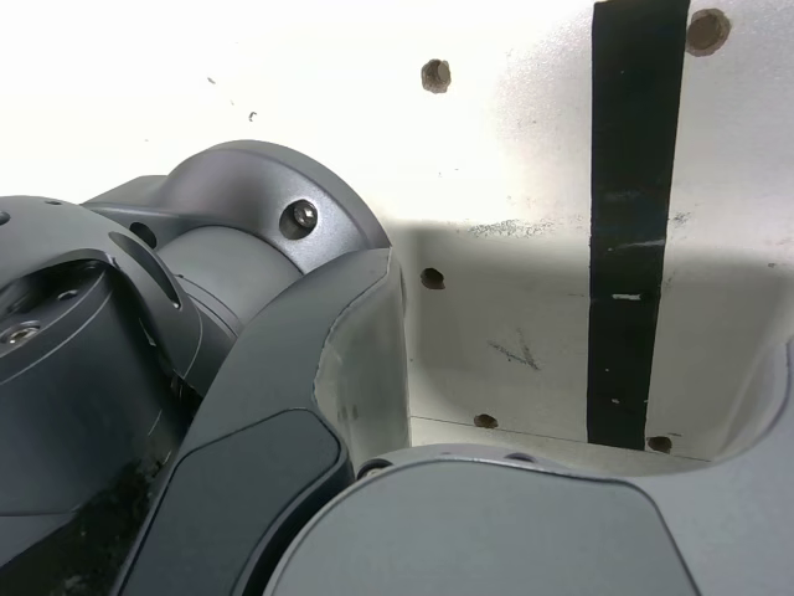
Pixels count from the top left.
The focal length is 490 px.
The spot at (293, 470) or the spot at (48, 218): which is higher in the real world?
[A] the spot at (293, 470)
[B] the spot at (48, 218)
[A]
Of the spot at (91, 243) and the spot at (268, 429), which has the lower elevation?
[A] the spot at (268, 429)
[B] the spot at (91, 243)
[B]
